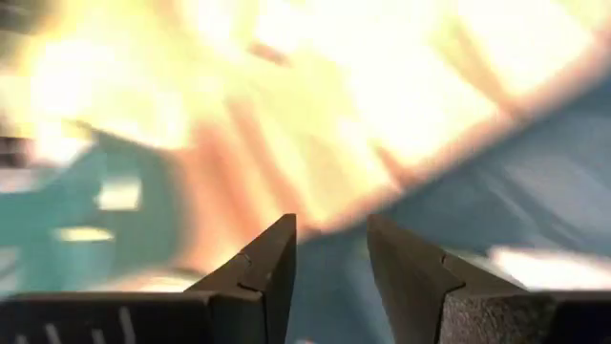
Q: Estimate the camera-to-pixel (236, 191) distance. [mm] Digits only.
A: 330
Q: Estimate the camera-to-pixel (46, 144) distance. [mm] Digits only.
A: 489
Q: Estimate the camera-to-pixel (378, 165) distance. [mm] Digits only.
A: 269
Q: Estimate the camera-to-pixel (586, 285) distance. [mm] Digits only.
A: 206
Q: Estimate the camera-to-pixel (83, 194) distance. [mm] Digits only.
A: 438
